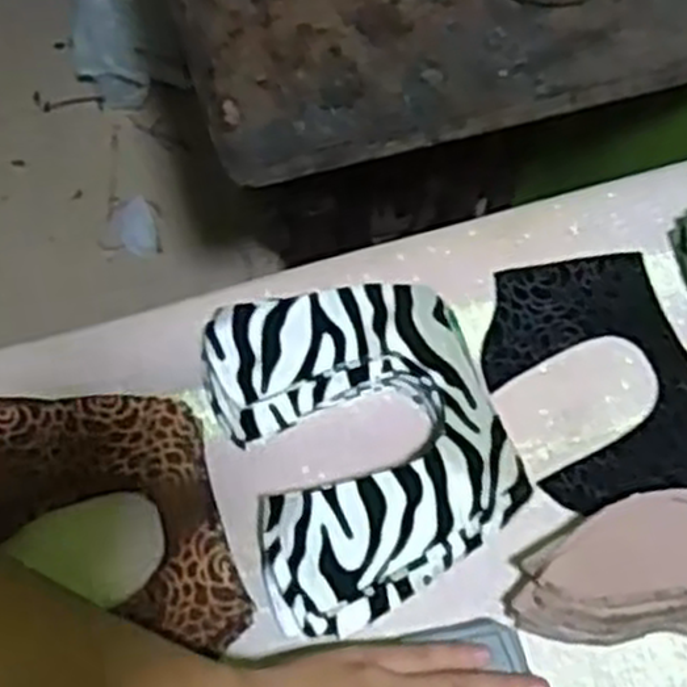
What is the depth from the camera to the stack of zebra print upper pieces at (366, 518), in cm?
52.8
